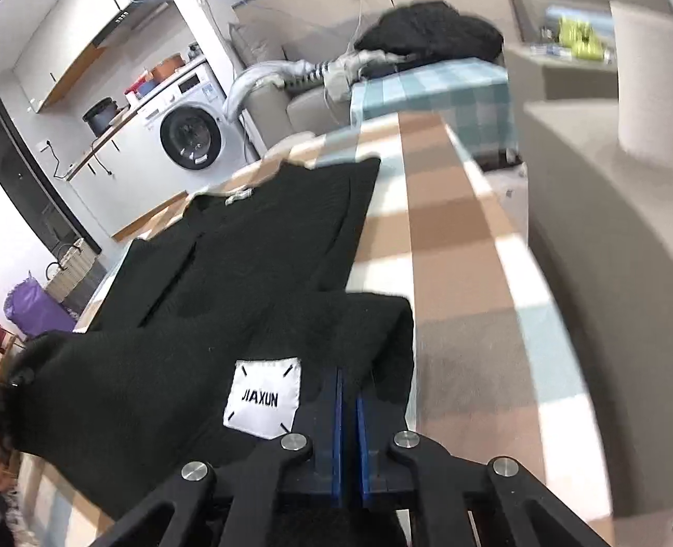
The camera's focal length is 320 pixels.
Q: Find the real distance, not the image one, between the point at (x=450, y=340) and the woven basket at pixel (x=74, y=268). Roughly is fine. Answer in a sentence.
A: The direct distance between the point at (x=450, y=340) and the woven basket at pixel (x=74, y=268) works out to 6 ft.
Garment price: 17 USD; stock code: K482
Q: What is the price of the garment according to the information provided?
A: The price of the garment is 17 USD.
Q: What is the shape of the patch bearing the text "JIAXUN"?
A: The patch is roughly square.
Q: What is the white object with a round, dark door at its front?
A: A washing machine
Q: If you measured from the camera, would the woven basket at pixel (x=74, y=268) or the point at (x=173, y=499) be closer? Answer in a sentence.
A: Between the point at (x=173, y=499) and the woven basket at pixel (x=74, y=268), the nearer to the camera turns out to be the point at (x=173, y=499).
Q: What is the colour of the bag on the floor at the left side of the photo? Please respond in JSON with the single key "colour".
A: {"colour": "purple"}
